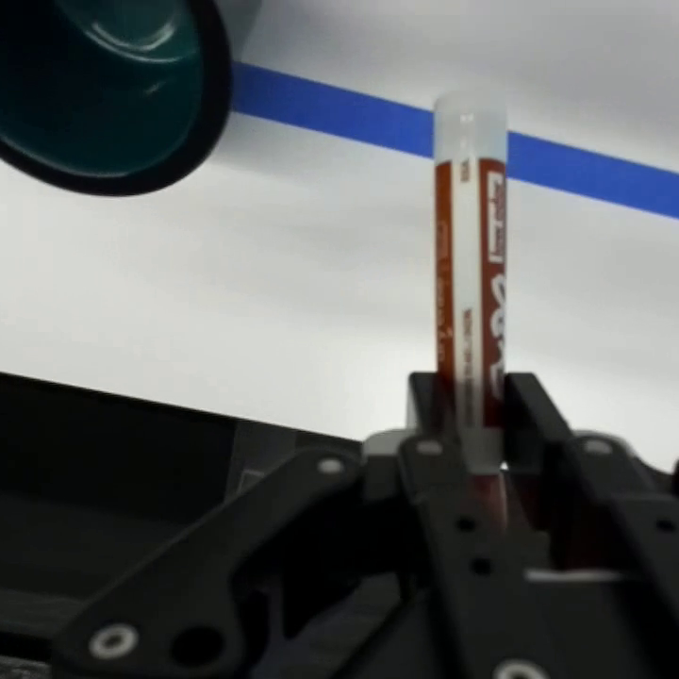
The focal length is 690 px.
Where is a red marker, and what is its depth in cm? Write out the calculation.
Location: (468, 256)
Edge pixels: (436, 284), (505, 284)
Apparent size = 505 - 436 = 69 px
Physical size: about 1.6 cm
Distance from the camera = focal length * physical size / apparent size = 690 * 1.6 / 69 = 16.0 cm
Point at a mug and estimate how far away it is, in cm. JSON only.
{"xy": [220, 105], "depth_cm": 21.9}
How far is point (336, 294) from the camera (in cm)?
40.1
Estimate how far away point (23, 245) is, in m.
0.394
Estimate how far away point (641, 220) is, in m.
0.343
